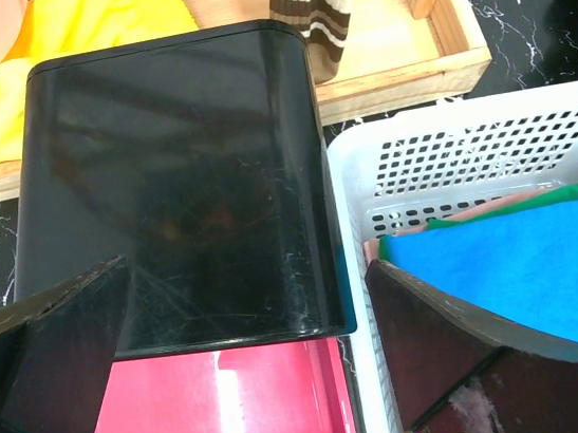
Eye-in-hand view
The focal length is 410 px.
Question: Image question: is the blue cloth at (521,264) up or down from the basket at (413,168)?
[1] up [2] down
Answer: [2]

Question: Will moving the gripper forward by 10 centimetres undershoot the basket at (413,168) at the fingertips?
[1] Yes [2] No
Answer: [1]

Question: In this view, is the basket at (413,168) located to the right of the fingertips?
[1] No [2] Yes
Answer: [2]

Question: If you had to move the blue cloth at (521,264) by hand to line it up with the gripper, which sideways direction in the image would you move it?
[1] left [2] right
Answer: [1]

